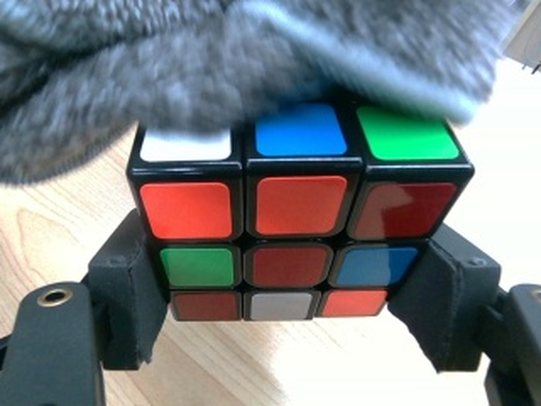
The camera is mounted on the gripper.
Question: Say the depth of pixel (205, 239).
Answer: about 7.5 cm

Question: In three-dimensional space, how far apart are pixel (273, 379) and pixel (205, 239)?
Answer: about 9.6 cm

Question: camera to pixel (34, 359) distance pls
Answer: about 4.9 cm

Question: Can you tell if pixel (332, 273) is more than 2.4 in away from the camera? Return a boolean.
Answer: true

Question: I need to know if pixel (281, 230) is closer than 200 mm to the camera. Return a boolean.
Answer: true

